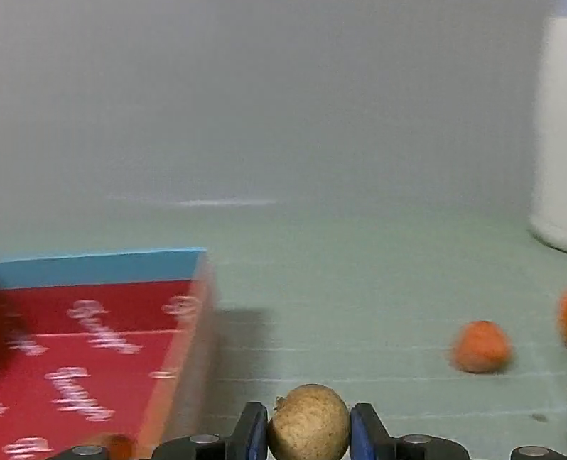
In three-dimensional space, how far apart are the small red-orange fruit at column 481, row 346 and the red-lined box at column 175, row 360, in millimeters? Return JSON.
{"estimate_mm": 167}
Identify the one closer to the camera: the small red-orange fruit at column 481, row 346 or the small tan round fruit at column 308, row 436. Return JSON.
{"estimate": "small tan round fruit"}
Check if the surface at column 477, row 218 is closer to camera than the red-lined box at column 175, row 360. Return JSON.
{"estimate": false}
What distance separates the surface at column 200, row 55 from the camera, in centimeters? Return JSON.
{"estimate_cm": 54.8}
